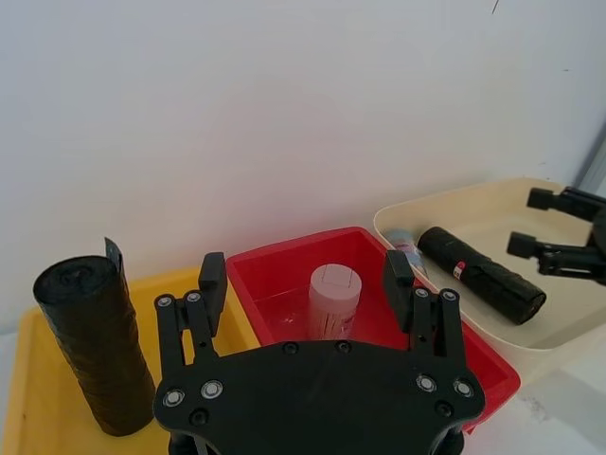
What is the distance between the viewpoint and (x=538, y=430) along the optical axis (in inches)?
13.17

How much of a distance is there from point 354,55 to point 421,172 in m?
0.207

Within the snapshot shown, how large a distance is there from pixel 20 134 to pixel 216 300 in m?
0.250

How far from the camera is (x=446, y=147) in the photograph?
51.9 cm

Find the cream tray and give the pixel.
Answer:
[559,336]

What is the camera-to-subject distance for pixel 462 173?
566mm

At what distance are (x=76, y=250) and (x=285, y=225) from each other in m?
0.225

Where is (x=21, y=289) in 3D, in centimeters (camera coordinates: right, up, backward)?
(-27.6, -6.6, -36.0)

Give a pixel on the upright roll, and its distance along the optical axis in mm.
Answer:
[90, 342], 228 mm

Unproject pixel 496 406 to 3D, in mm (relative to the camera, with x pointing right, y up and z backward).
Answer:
(145, -139, -280)

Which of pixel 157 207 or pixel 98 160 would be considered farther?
pixel 157 207

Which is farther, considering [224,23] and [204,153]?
[204,153]

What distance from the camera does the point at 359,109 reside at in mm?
423

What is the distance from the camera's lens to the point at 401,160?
19.48 inches

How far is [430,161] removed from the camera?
1.706ft

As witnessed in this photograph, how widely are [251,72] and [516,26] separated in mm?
348

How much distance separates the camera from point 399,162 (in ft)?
1.624

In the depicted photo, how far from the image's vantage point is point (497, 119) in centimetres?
53.5

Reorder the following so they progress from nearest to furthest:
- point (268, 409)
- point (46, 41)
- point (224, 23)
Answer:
1. point (268, 409)
2. point (46, 41)
3. point (224, 23)
